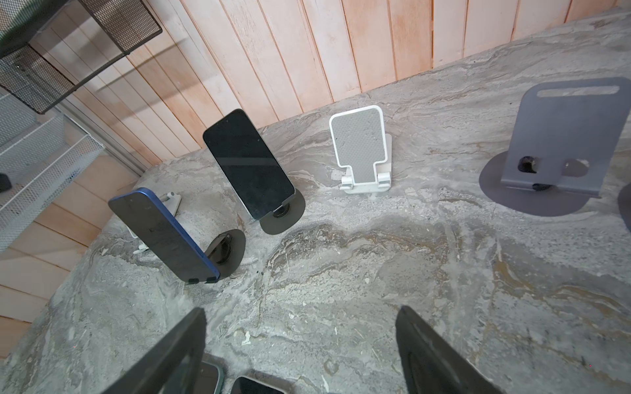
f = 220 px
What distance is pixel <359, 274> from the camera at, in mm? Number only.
250
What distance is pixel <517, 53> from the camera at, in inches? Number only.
13.8
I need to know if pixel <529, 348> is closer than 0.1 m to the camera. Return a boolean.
False
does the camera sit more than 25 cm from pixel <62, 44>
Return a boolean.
True
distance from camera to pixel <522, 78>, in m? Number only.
0.317
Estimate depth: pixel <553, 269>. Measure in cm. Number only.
18.6
